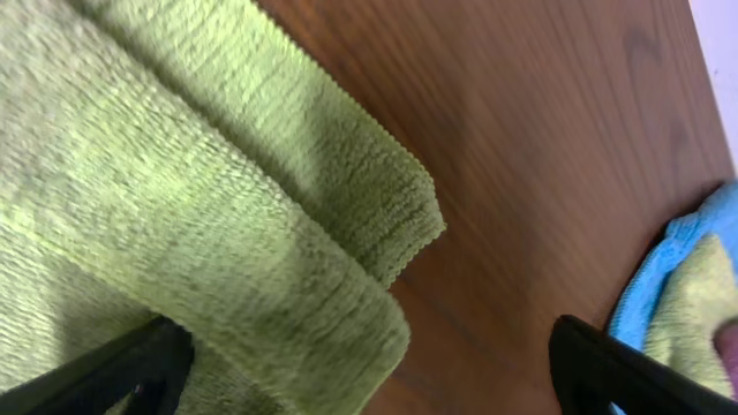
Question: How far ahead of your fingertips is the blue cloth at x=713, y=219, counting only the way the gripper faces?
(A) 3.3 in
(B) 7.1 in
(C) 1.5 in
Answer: B

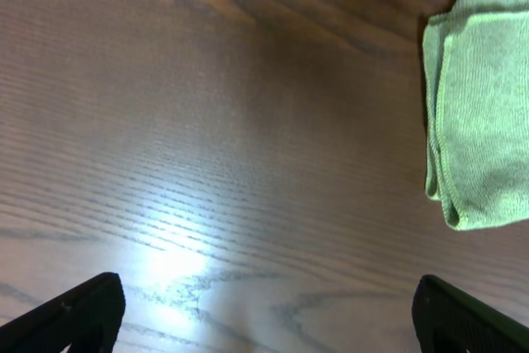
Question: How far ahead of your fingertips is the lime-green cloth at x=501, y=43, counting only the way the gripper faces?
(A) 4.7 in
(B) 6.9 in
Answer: B

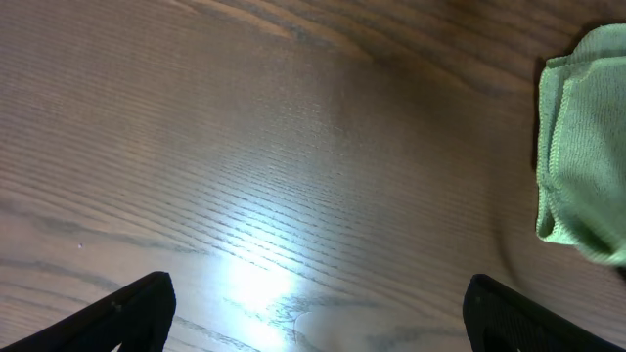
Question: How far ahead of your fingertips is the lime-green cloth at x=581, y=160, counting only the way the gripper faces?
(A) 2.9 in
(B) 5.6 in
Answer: B

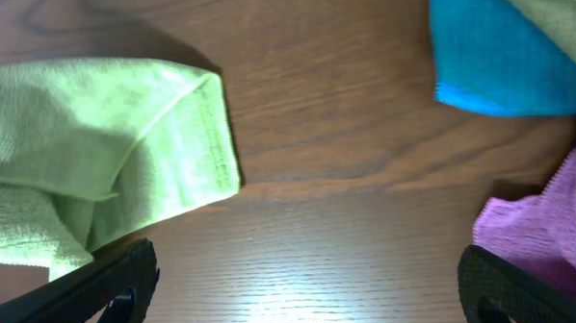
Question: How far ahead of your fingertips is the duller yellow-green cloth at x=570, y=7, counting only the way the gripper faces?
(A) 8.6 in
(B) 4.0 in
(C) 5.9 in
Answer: C

